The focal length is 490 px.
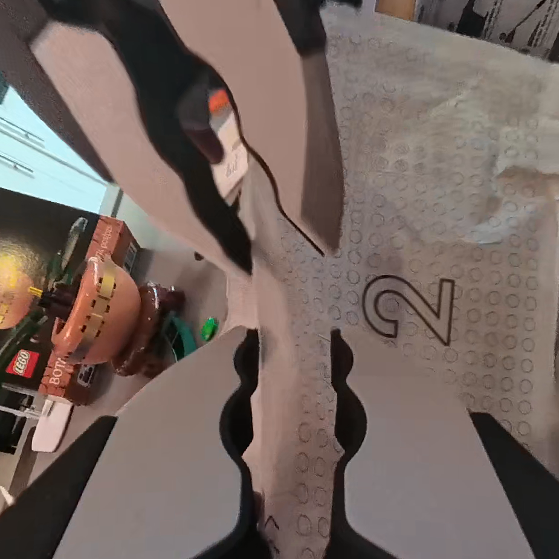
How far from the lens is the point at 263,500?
5.19 inches

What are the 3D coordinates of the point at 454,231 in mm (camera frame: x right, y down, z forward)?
(75, -18, 214)

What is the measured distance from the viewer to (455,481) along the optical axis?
7.4cm

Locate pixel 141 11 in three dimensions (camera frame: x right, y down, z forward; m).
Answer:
(-0.040, -0.075, 0.160)

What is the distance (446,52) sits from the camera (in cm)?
24.5

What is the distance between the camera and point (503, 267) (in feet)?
0.714

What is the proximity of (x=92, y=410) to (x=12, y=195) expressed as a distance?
232 millimetres

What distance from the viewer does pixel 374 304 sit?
0.193m

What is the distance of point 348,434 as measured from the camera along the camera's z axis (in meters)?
0.096

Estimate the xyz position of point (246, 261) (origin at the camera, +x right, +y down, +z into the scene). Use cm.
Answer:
(-1.1, -0.4, 17.0)

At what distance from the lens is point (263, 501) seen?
132 mm

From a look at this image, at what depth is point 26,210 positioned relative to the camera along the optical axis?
52.0 centimetres

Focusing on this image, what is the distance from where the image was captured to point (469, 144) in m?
0.233
